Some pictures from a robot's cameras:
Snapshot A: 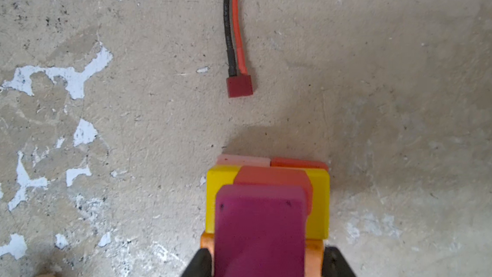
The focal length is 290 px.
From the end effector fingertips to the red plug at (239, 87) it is 3 inches.
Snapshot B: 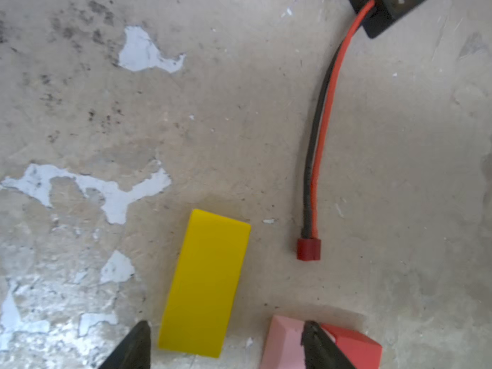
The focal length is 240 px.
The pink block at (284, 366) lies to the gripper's right.
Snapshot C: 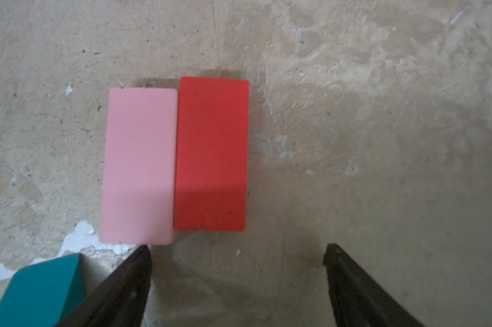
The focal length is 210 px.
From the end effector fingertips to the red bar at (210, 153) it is 2 inches.
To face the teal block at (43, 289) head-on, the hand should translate 3 inches to the left and 0 inches down.
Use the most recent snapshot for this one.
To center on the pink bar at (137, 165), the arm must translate left.
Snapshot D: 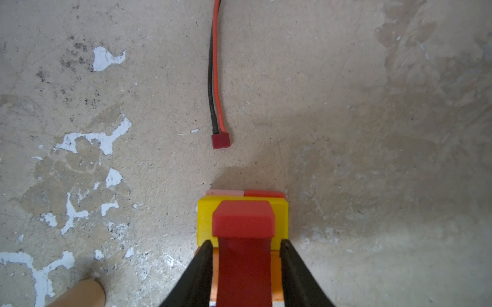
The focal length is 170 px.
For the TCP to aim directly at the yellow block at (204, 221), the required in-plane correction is 1 inch to the left and 0 inches up.
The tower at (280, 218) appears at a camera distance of 4 inches.
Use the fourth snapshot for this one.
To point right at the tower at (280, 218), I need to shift 1 inch to the right and 0 inches up.
